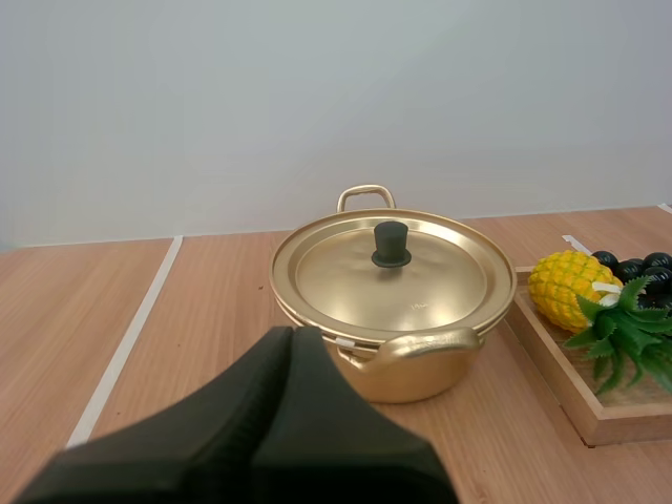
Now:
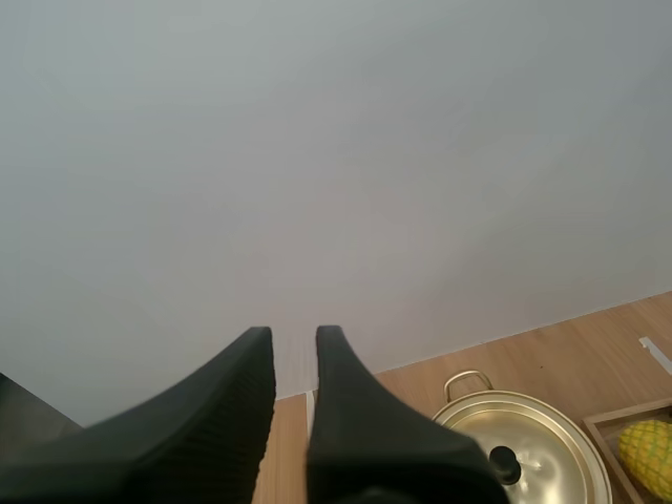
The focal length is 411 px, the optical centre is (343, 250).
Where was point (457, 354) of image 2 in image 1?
hidden
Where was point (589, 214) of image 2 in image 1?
[534, 65]
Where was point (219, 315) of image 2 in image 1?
[82, 67]
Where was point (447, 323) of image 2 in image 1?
[360, 179]
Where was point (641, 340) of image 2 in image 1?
[563, 237]
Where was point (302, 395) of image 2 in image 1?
[168, 239]
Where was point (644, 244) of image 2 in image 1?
[582, 131]
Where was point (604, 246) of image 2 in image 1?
[542, 119]
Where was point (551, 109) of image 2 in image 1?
out of view
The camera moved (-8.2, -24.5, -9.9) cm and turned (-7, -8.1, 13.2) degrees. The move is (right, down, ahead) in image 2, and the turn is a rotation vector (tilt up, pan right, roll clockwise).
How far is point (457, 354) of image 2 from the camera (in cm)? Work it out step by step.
Same point in image 1: hidden, so can't triangulate
Estimated depth ≈ 57.8 cm
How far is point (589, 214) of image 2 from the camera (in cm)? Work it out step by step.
Same point in image 1: (534, 65)
Lens distortion: small
With the camera's turn undone = (534, 65) rotated by (7, 8.1, -13.2) degrees = (565, -70)
Parallax in y = -70 − 214 = -284 px
Pixels from centre = -70 − 250 = -320 px
Depth = (focal length × move down − pixels from centre × move ahead) / parallax = (411 × (-24.5) − (-320) × (-9.9)) / (-284) = (-10069.5 − 3168) / (-284) = -13237.5 / (-284) = 46.6 cm
